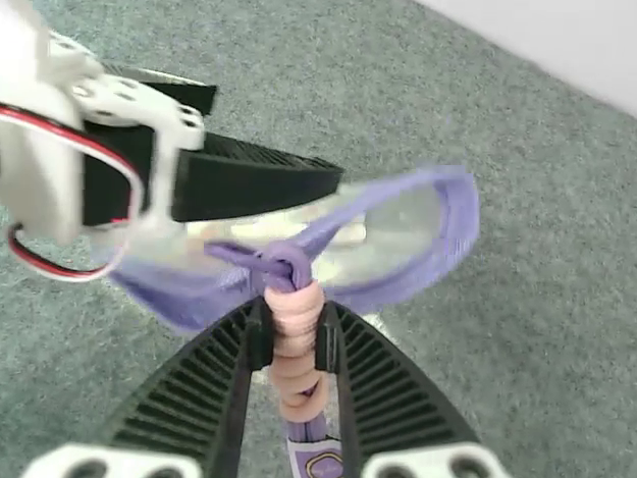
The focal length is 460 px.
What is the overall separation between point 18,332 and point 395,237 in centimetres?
28.0

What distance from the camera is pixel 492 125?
1.364ft

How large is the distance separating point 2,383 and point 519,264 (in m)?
0.39

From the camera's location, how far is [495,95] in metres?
0.43

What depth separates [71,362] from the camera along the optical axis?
1.042ft

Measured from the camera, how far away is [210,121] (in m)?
0.39

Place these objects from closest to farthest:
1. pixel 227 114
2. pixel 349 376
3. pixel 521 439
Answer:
pixel 349 376, pixel 521 439, pixel 227 114

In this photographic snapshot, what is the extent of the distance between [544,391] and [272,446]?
20.4cm

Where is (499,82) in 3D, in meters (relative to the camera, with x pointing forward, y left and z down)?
(0.432, -0.171, -0.148)

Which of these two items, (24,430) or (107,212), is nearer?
(107,212)

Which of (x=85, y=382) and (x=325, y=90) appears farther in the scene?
(x=325, y=90)

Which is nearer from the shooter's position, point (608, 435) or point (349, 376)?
point (349, 376)

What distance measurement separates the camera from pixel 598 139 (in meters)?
0.42

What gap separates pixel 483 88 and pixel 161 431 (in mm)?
429

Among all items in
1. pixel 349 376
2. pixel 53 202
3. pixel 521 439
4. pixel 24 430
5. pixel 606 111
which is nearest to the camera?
pixel 349 376

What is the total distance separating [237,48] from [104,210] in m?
0.32

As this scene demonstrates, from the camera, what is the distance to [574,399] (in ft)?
1.13

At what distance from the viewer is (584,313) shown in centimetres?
36.6

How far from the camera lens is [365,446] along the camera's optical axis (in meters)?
0.08

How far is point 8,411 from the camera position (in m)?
0.30

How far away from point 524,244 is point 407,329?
0.13 metres

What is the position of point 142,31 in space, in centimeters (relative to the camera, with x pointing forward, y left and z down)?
(40.8, 15.4, -18.2)

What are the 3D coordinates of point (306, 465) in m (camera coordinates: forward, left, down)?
(0.142, 0.004, 0.070)
